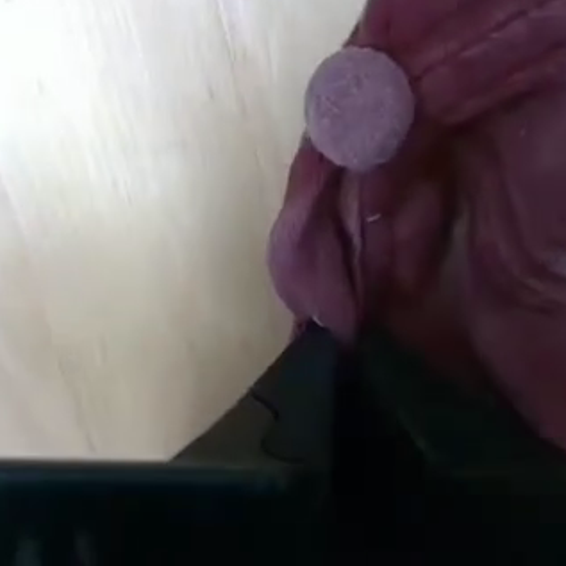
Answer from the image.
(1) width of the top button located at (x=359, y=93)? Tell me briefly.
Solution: The span of the top button located at (x=359, y=93) from edge to edge is 1.6 cm.
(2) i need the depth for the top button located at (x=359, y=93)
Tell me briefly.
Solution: The top button located at (x=359, y=93) lies at roughly 8.7 cm from the camera.
